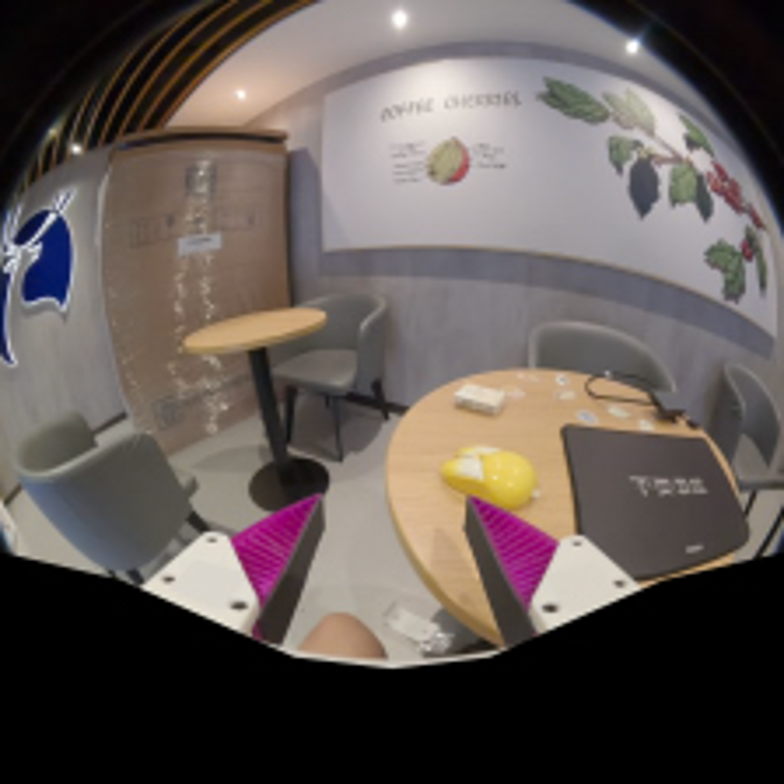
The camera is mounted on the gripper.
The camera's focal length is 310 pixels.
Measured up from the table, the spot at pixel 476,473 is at 25 millimeters.
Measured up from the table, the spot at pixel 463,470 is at 24 millimeters.
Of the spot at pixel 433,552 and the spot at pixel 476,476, the spot at pixel 433,552 is lower.
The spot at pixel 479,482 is 21 millimeters above the table.
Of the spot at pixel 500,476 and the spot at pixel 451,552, the spot at pixel 500,476 is higher.
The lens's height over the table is 213 millimeters.
